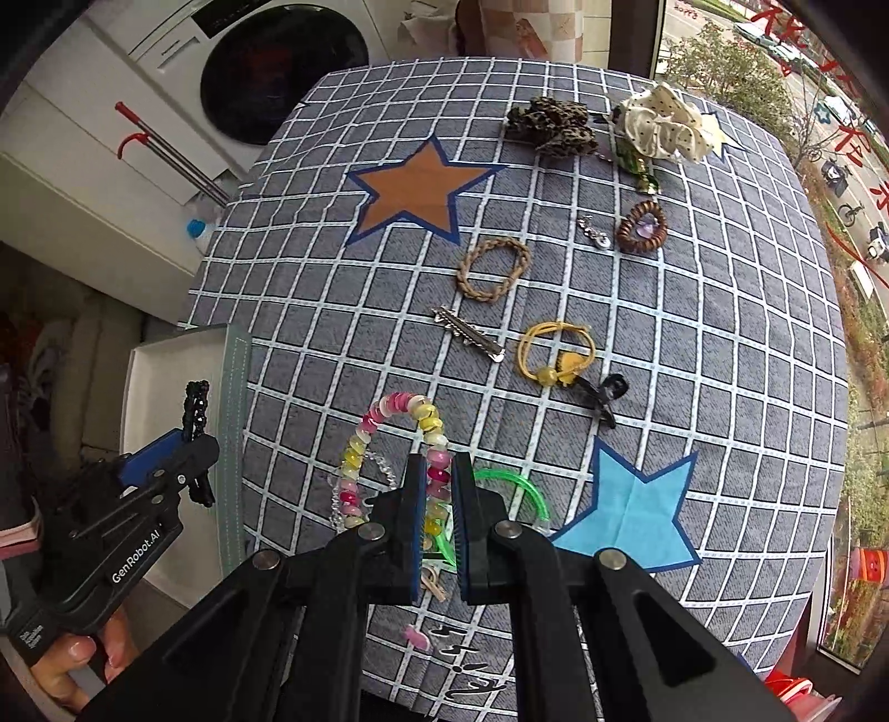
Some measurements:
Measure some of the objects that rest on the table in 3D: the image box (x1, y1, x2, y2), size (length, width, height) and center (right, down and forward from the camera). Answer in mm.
black hair claw clip: [575, 373, 629, 429]; [42, 26, 22]; [110, 21, 213] mm
brown coil hair tie: [616, 200, 668, 253]; [62, 37, 21]; [169, -112, 237] mm

